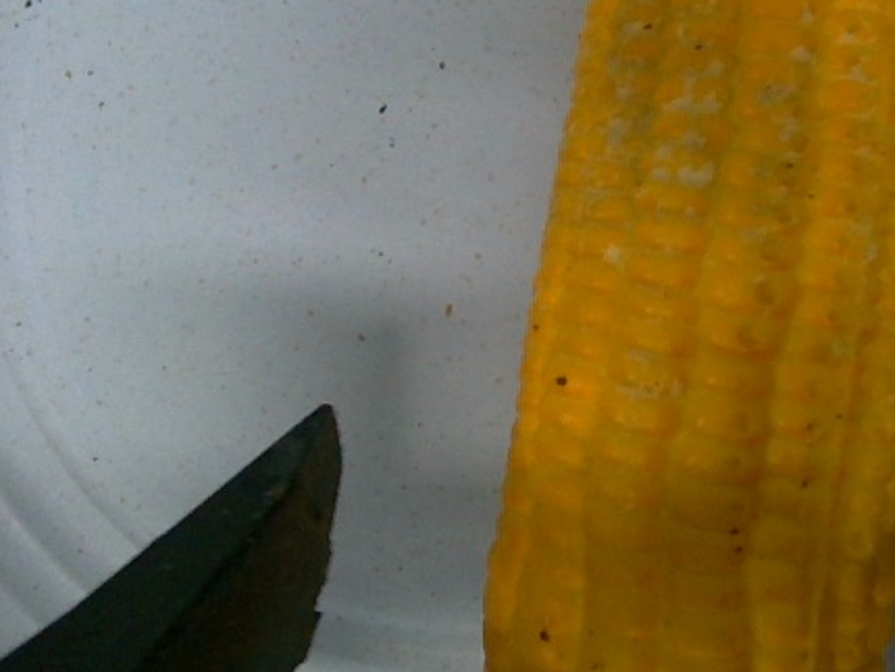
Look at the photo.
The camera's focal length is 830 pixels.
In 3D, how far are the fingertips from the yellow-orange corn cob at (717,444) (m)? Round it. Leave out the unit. 0.02
